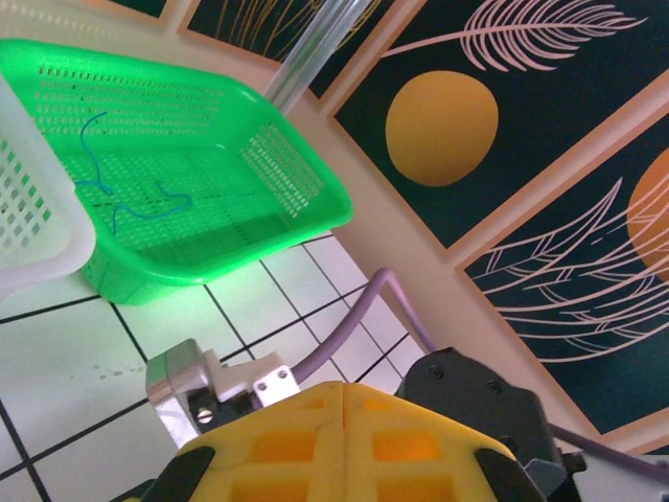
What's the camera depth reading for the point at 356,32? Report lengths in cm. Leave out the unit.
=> 68.8
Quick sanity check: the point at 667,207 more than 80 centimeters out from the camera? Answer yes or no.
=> no
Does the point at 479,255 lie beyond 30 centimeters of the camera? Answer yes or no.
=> yes
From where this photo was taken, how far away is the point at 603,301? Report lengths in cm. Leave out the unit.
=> 57.1
